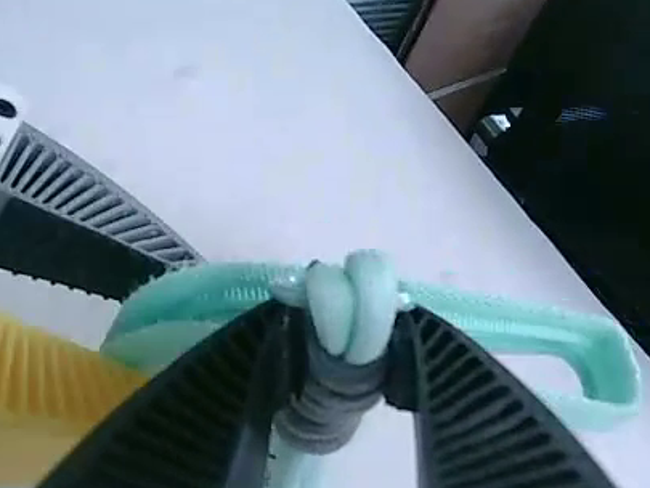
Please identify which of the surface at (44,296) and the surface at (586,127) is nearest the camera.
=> surface at (44,296)
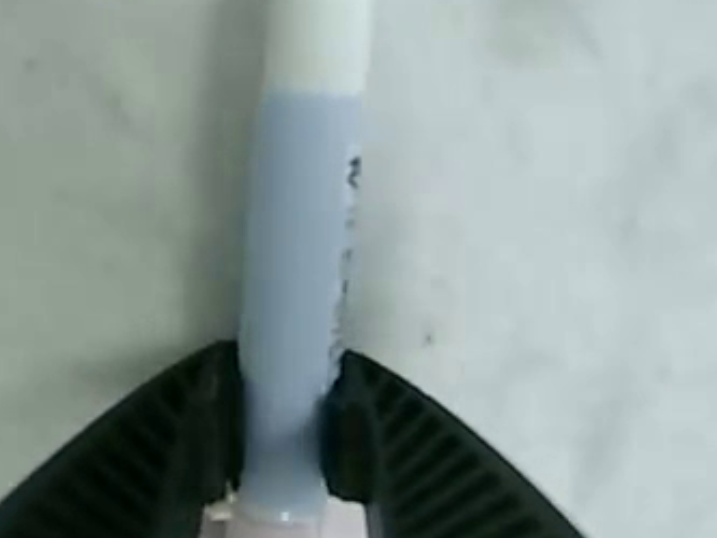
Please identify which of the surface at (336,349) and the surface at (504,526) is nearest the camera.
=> surface at (504,526)
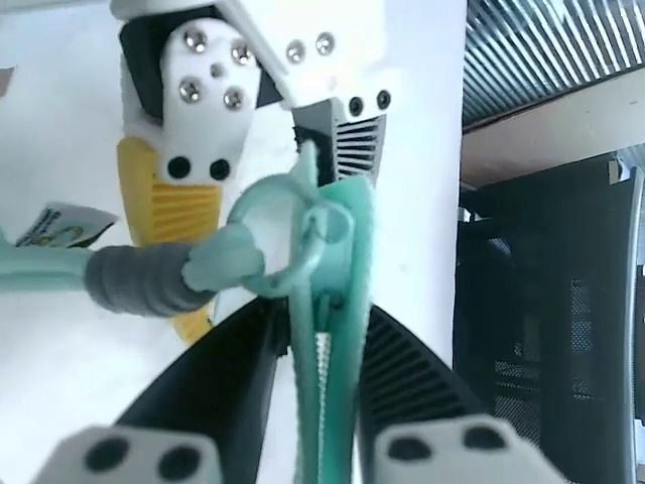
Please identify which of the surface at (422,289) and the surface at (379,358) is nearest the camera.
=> surface at (379,358)
